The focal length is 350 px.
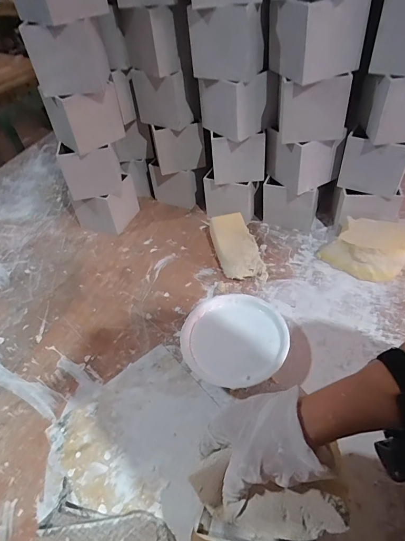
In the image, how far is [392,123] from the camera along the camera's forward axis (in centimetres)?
60.4

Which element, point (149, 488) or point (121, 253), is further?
point (121, 253)

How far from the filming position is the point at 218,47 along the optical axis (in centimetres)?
61.5

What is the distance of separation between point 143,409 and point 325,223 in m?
0.567

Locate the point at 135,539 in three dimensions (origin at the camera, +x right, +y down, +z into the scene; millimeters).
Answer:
(-81, 327, 422)

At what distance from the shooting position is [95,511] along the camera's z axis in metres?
0.464

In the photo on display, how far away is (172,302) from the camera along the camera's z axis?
707 mm

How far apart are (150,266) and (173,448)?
15.09 inches

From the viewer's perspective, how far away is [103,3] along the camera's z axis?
2.136ft

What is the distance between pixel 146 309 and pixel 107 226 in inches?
10.55

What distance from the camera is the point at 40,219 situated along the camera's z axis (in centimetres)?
94.8

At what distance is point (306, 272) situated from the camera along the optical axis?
722 millimetres

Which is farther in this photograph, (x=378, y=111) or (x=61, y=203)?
(x=61, y=203)

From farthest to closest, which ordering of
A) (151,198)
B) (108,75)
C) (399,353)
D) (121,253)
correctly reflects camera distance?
(151,198)
(121,253)
(108,75)
(399,353)

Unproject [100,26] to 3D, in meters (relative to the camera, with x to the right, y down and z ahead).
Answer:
(-0.199, -0.477, 0.688)

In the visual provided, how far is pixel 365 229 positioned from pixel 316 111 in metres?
0.238

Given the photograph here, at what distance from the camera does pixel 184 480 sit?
0.481 metres

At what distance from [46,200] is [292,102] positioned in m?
0.728

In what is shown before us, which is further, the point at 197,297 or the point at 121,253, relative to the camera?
the point at 121,253

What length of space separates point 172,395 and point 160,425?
50mm

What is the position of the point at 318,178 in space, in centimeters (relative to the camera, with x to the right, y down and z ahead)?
(23.9, -18.9, 71.9)

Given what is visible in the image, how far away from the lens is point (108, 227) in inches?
33.65

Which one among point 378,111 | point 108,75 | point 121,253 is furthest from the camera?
point 121,253
